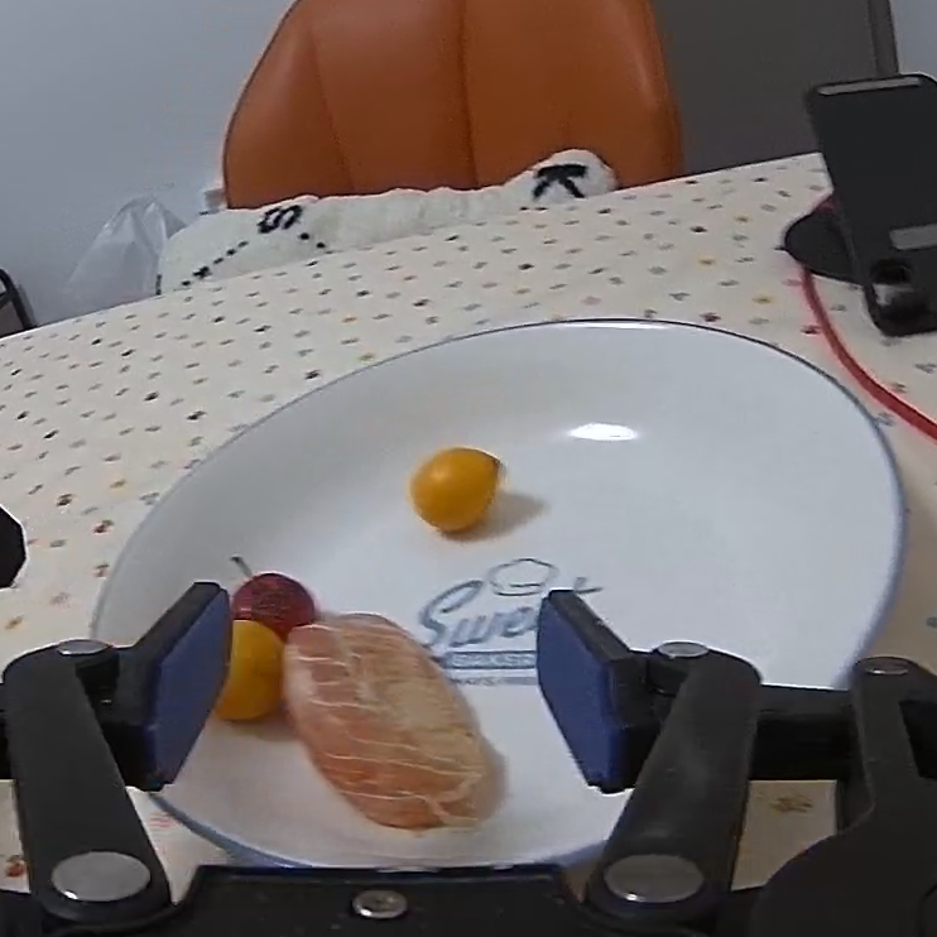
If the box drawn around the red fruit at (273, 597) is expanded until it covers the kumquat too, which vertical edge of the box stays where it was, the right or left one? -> left
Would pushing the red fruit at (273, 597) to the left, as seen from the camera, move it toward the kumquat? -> no
